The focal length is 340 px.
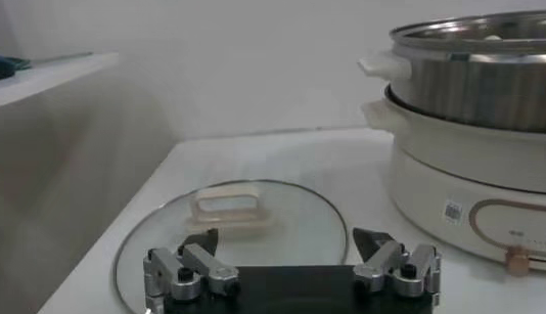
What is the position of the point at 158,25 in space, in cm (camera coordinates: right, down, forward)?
(-23.1, -26.6, 67.4)

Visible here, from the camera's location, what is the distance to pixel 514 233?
12.19 inches

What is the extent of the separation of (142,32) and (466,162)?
2.071ft

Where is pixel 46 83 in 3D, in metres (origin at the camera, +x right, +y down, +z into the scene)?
(-0.282, -0.091, 0.410)

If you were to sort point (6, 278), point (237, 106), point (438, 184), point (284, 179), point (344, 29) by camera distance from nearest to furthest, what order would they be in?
point (438, 184) → point (284, 179) → point (344, 29) → point (237, 106) → point (6, 278)

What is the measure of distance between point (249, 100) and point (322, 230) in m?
0.40

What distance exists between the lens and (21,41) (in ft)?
2.28

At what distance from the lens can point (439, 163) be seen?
1.122 ft

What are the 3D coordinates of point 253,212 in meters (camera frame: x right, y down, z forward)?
(-0.024, 0.065, 0.399)

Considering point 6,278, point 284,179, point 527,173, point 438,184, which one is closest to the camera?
point 527,173

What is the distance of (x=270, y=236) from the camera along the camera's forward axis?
0.41 m

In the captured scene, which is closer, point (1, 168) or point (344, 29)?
point (344, 29)

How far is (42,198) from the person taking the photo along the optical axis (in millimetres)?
837

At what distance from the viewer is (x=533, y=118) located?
0.27m

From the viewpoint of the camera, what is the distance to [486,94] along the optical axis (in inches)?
11.19

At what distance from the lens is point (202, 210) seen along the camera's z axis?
1.326ft

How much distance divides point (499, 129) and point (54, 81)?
498 mm

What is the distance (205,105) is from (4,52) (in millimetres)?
440

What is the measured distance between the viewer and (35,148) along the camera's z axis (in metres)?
0.78

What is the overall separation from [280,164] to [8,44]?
0.63 metres

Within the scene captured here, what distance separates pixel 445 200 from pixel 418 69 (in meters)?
0.14

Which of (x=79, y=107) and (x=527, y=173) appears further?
(x=79, y=107)
